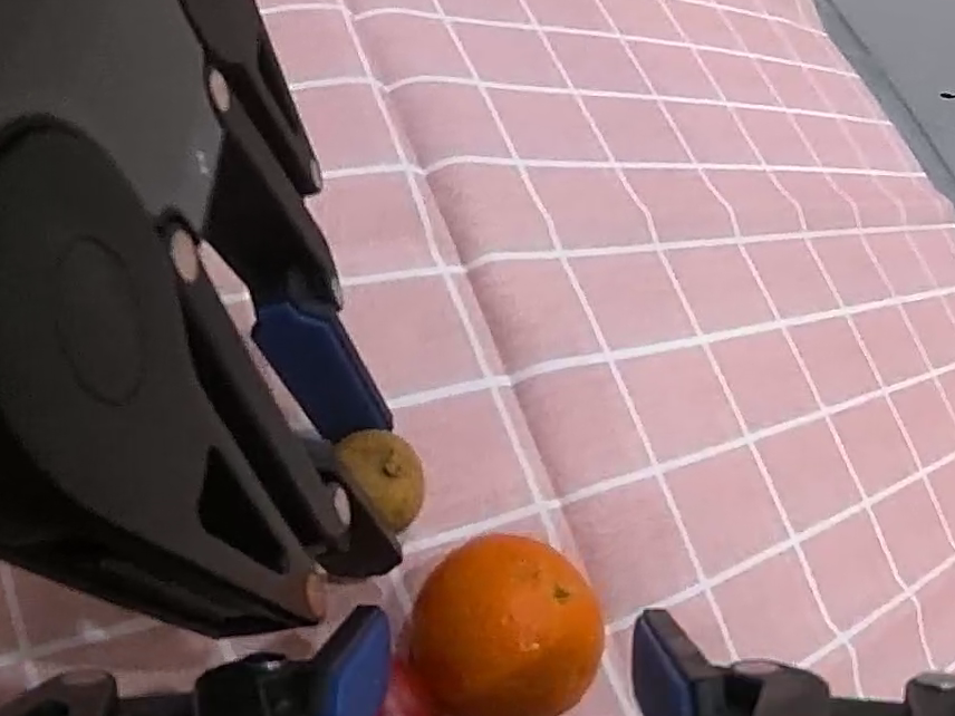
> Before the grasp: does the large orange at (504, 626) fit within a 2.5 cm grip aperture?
No
